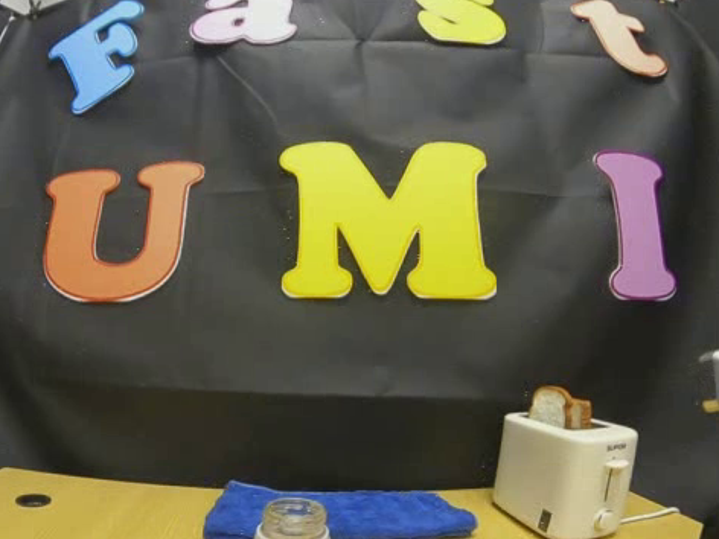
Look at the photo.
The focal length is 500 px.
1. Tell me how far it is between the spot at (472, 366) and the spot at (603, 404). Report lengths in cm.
28.2 cm.
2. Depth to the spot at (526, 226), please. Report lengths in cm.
81.5 cm.
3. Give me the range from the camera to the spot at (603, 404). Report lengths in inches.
30.3 in.
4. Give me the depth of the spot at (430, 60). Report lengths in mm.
901 mm.
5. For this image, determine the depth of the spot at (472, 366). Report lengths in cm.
74.2 cm.
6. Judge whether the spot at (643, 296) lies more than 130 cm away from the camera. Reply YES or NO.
NO.
